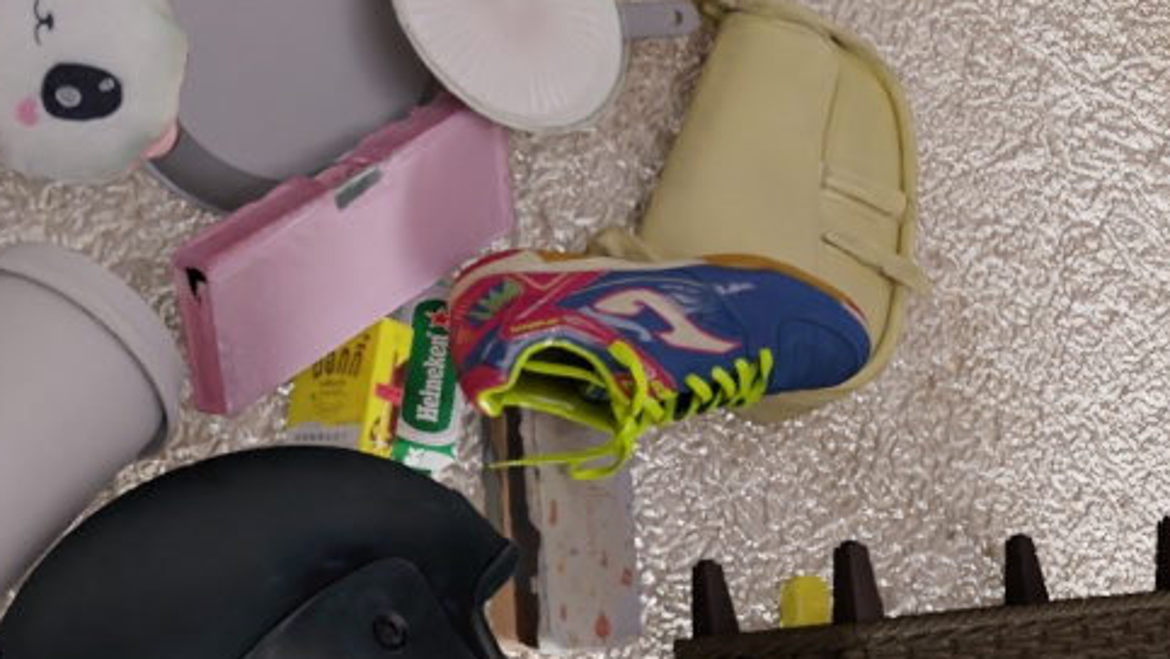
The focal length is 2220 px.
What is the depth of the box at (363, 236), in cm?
112.8
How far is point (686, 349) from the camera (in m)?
1.129
